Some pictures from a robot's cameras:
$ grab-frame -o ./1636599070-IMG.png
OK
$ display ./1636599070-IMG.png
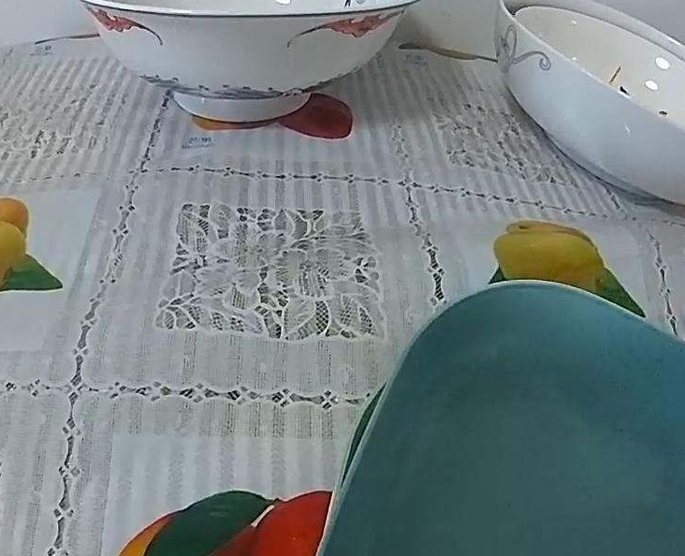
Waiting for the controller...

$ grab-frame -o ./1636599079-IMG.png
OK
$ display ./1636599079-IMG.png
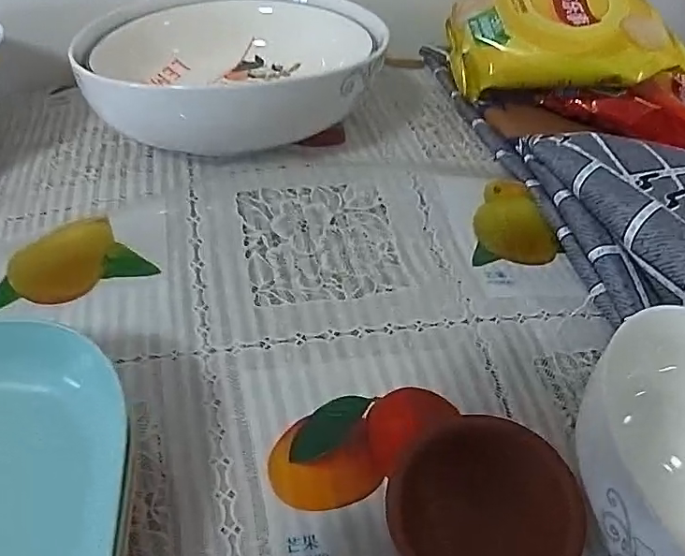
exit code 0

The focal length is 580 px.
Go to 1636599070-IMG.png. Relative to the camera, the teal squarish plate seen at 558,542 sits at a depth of 135 mm.
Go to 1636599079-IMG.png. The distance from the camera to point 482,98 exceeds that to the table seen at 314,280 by 142 mm.
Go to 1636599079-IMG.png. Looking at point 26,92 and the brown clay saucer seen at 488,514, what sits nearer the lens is the brown clay saucer seen at 488,514.
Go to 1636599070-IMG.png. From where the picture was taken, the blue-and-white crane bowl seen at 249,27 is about 209 mm away.
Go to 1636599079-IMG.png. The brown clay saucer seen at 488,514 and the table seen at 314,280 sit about 138 mm from each other.
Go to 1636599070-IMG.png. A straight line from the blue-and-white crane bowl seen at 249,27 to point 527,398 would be 167 mm long.
